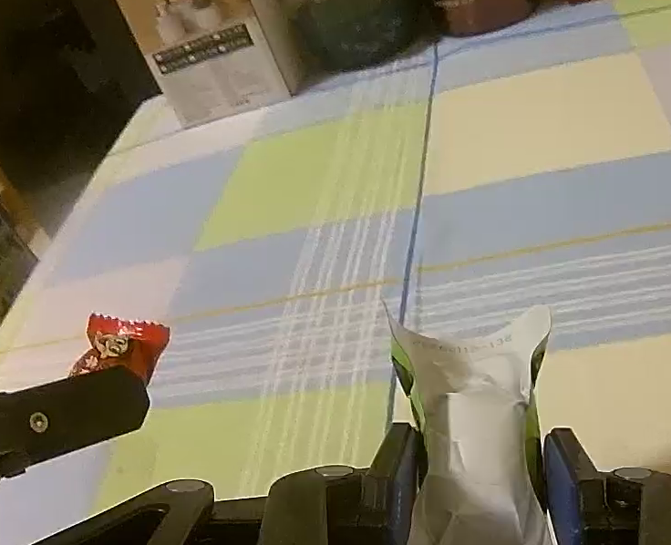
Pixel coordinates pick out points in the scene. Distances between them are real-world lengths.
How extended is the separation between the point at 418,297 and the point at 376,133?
202 millimetres

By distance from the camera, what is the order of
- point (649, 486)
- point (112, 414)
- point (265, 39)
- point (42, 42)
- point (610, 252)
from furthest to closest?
point (42, 42)
point (265, 39)
point (610, 252)
point (112, 414)
point (649, 486)

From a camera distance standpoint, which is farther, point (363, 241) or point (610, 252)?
point (363, 241)

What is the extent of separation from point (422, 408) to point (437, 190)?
32.3 cm

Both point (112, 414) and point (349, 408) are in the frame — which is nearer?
point (112, 414)

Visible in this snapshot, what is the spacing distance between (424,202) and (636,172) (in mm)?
137

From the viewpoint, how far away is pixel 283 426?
34.8 centimetres

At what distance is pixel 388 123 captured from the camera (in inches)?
21.36

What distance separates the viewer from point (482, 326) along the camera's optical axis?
340mm

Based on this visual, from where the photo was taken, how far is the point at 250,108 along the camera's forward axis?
66.7 cm

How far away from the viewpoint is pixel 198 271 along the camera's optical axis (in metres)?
0.491

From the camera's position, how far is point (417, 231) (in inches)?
16.62

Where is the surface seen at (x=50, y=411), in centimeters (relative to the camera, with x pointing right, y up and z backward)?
(-7.4, -3.4, -16.1)

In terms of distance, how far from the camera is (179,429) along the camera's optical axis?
37.9 cm

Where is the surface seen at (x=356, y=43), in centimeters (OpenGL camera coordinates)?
(1.5, 21.4, -61.8)

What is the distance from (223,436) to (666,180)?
0.944 ft

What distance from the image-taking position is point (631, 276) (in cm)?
31.9

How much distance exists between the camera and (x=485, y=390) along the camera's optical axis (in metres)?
0.138

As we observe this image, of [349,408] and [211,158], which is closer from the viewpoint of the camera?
[349,408]

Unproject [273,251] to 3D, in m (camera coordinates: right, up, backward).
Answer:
(-0.043, 0.014, -0.471)

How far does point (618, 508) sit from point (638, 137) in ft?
1.194

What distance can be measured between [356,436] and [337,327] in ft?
0.259

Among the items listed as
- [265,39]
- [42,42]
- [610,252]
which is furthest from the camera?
[42,42]
